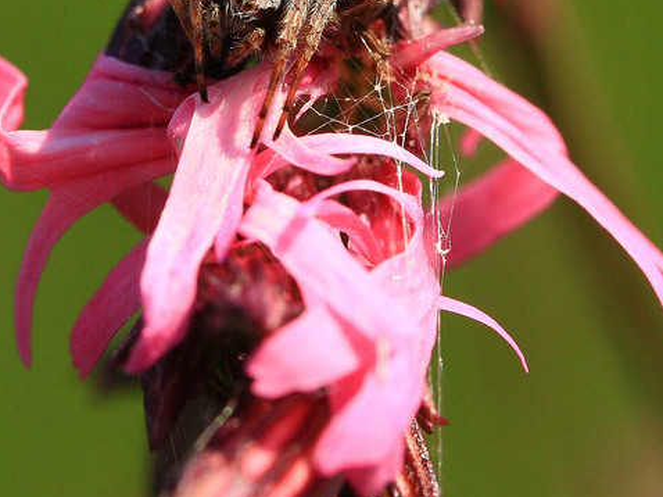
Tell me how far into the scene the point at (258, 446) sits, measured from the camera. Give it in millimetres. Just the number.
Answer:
60
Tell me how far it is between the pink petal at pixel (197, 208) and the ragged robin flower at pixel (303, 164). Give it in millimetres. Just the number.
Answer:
4
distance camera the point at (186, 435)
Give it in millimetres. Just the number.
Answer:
62
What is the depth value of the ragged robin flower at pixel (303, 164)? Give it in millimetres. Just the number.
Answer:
64
